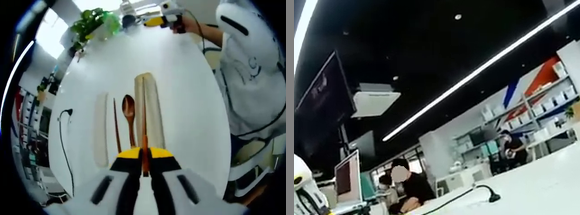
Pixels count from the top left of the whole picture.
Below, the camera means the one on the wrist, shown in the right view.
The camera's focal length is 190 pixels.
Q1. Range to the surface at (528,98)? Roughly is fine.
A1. Around 4.6m.

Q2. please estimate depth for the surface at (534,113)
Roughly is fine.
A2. Around 4.4m.

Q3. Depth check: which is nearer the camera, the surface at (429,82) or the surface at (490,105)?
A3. The surface at (429,82).

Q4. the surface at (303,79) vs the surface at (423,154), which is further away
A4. The surface at (423,154).

